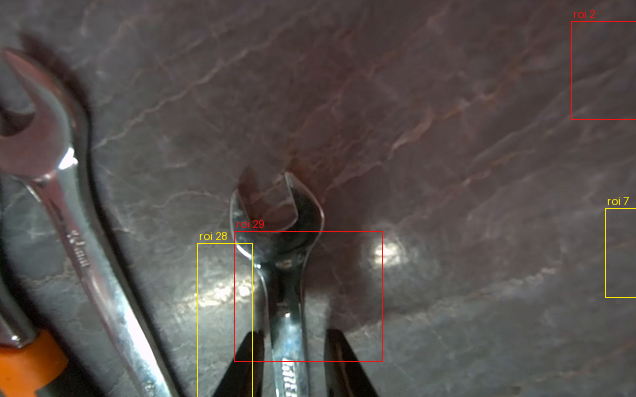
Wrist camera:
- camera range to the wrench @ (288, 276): 9.1 cm
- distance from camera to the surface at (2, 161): 7.4 cm
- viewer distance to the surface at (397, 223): 9.3 cm
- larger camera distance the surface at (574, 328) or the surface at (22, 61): the surface at (574, 328)
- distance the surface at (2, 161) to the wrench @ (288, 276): 9.9 cm
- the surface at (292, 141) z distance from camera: 8.2 cm
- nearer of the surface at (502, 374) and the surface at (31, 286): the surface at (31, 286)
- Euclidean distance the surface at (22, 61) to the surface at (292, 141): 8.2 cm
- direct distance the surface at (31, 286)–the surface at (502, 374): 19.2 cm
